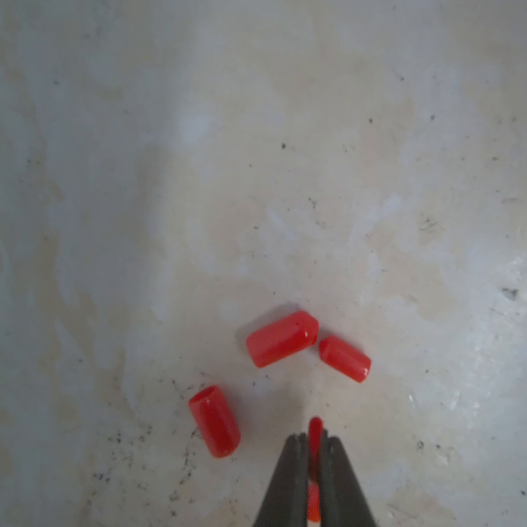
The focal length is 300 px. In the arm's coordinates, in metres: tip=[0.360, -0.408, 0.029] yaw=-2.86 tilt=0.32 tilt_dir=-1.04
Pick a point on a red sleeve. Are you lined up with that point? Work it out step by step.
Red sleeve: at (314, 426)
Where the gripper would land: (301, 439)
Offset right in the picture ~ 0.004 m
Offset up in the picture ~ -0.002 m
Picture right, in the arm's axes = (cos(yaw), sin(yaw)) = (cos(-2.86), sin(-2.86)) = (-0.961, -0.278)
Picture up, in the arm's axes = (-sin(yaw), cos(yaw)) = (0.278, -0.961)
Move = offset right * picture right + offset up * picture up = 0.004 * (-0.961, -0.278) + (-0.002) * (0.278, -0.961) = (-0.004, 0.001) m
Target = tip + move = (0.360, -0.408) + (-0.004, 0.001) = (0.356, -0.407) m
Distance to move = sqrt((-0.004)**2 + 0.001**2) = 0.004 m
Lined up (within 0.02 m)? 0.004 < 0.02, so yes
